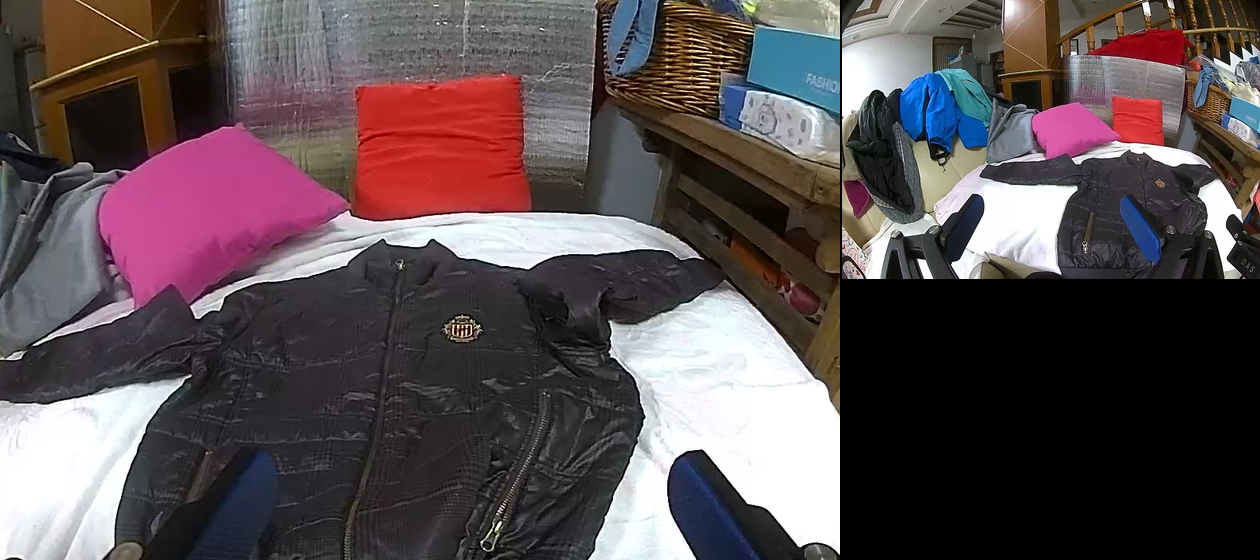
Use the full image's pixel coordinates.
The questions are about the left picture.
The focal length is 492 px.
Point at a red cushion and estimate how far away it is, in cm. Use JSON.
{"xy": [441, 146], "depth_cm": 108.3}
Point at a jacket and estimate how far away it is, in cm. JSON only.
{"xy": [397, 425], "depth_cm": 45.3}
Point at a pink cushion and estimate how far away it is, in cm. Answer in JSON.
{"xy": [205, 214], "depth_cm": 69.8}
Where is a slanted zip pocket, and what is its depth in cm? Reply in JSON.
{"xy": [516, 485], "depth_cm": 38.2}
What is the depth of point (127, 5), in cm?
77.8
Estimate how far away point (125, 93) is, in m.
0.886
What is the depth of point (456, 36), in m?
1.092
